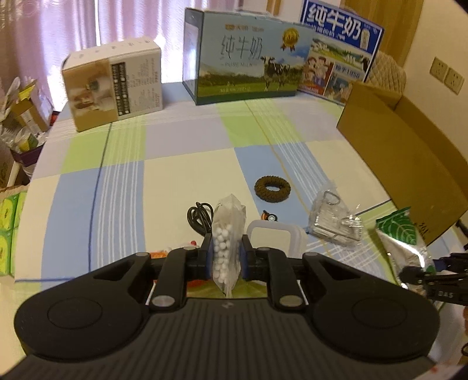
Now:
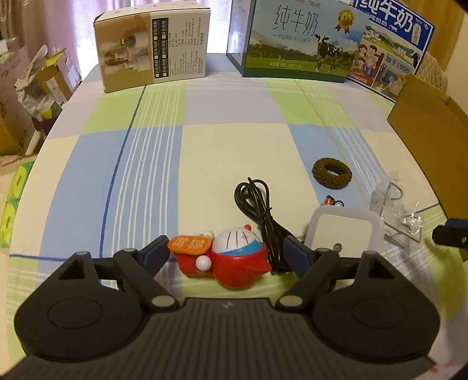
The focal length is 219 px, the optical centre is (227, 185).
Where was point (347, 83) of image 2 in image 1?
[298, 95]
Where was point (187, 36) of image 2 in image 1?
[143, 76]
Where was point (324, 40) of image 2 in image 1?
[270, 61]
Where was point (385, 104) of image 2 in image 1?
[336, 111]
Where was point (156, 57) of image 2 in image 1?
[117, 97]
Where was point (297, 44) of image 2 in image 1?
[244, 69]
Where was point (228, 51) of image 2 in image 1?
[184, 79]
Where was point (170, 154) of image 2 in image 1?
[135, 187]
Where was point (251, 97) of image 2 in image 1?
[203, 126]
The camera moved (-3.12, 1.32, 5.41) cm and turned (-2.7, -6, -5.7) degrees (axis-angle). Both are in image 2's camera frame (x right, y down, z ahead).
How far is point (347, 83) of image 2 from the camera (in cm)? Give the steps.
In image 1: (298, 95)
Lens distortion: too large to triangulate
Depth: about 44.8 cm
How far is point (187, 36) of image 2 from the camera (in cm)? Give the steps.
In image 1: (143, 76)
Lens distortion: too large to triangulate
Depth: about 28.2 cm
